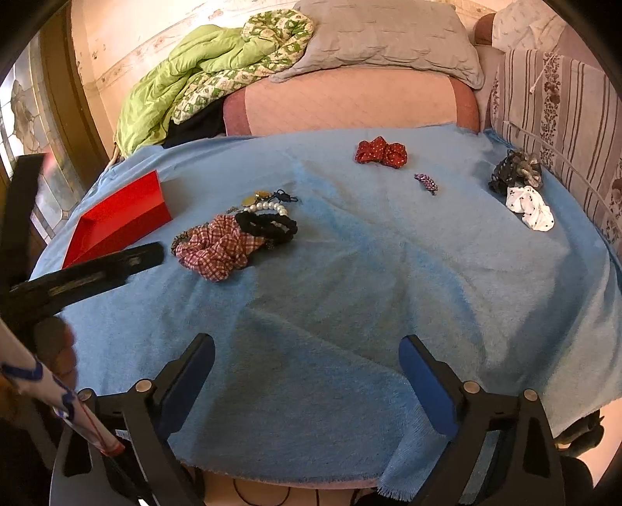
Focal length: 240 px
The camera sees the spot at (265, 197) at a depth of thirty-three centimetres.
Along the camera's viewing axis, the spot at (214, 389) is fifteen centimetres out.
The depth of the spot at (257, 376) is sixteen centimetres.
